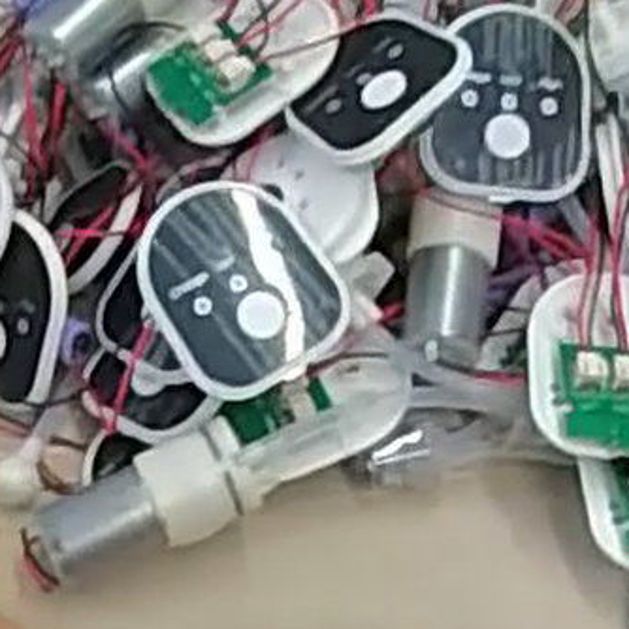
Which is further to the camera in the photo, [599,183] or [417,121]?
[599,183]

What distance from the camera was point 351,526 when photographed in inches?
16.83

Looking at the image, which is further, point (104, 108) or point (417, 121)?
point (104, 108)

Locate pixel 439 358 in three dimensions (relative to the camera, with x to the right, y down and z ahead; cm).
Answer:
(3.6, 1.3, 42.2)

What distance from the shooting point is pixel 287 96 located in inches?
16.50

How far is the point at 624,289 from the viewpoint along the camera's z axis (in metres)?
0.434

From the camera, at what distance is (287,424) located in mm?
409

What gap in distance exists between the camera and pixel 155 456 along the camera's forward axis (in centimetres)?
39.6

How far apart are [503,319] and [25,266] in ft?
0.482

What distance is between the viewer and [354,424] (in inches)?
16.36

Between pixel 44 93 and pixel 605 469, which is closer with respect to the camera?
pixel 605 469

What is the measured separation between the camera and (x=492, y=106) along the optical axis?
0.430 metres

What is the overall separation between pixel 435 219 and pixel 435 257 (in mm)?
11

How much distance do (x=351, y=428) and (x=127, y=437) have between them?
64mm

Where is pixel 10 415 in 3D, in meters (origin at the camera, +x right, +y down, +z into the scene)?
(-0.091, 0.030, 0.429)

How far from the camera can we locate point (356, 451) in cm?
41.7

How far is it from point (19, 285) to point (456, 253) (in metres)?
0.131

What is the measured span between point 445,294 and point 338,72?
0.072 meters

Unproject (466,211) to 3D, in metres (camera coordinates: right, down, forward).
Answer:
(0.045, -0.031, 0.429)

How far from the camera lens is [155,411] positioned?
417mm

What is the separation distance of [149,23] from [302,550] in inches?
6.55
